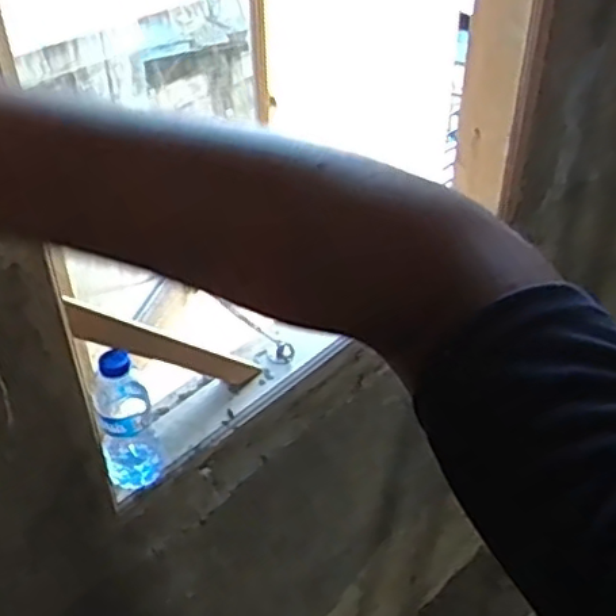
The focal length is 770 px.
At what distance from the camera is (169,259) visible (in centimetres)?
34.9

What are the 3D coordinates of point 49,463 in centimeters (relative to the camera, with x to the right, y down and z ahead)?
(-23.1, 13.9, 67.6)

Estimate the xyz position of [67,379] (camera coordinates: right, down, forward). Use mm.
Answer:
(-212, 63, 668)

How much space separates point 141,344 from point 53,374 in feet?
0.467

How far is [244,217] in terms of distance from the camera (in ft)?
1.098

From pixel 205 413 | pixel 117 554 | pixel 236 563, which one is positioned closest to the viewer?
pixel 117 554

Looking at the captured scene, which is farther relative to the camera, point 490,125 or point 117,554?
point 490,125

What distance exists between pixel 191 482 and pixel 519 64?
2.314 feet

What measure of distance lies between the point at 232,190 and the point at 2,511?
1.488 feet

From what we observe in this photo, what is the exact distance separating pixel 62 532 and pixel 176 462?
16.4 cm

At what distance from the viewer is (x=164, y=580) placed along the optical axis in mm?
885

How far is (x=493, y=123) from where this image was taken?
113.4 cm

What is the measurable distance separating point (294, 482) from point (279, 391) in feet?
0.520

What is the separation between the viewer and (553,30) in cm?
108.3

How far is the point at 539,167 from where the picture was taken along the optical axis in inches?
47.58

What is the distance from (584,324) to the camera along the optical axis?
1.054 feet

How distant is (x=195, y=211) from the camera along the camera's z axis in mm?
339

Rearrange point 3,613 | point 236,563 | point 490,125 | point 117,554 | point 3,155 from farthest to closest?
point 490,125, point 236,563, point 117,554, point 3,613, point 3,155

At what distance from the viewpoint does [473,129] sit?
3.879 ft

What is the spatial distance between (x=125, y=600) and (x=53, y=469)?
0.784 feet

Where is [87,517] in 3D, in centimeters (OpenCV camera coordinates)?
(-21.6, 20.5, 74.2)

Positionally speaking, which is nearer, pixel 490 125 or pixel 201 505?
pixel 201 505

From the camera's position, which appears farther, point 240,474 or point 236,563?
point 236,563
